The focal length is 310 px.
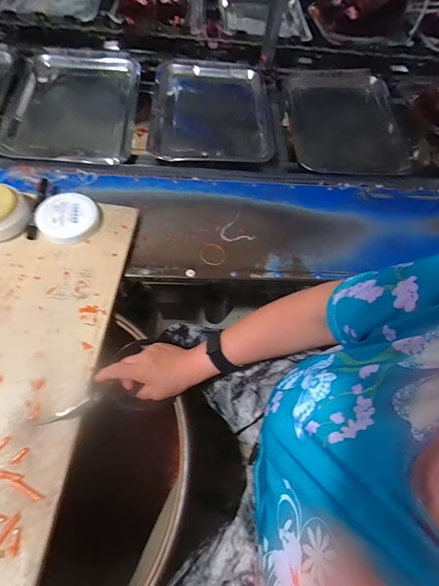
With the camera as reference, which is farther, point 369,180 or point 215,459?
point 215,459

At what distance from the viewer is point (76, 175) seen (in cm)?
65.2

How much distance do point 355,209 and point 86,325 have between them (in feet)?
1.936

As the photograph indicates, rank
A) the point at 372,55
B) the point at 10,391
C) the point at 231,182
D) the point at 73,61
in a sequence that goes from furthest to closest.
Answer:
the point at 372,55 → the point at 73,61 → the point at 231,182 → the point at 10,391

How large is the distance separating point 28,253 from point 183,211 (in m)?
0.296

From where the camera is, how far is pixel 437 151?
2.516ft

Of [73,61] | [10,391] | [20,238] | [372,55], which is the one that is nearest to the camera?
[10,391]

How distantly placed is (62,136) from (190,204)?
0.997 m

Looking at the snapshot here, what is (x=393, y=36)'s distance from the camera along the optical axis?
3.540ft

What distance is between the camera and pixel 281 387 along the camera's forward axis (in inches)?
12.56

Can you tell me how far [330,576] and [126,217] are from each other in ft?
1.857

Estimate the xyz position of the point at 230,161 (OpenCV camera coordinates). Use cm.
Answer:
(2.4, -27.7, 64.3)

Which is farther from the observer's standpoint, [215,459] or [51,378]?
[215,459]

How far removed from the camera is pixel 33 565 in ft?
1.153

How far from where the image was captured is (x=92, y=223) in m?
0.557

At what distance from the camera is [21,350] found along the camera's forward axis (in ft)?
1.481

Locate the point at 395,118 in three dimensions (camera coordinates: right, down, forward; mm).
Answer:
(474, -468, 820)

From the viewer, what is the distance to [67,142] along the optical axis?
1.314 m

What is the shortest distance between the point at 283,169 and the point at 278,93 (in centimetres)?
32.1

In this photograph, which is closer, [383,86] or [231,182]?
[231,182]

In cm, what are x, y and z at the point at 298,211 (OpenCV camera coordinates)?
(17.1, -17.5, 65.8)

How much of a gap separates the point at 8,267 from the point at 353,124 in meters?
0.962

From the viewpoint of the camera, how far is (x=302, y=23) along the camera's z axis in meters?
1.049
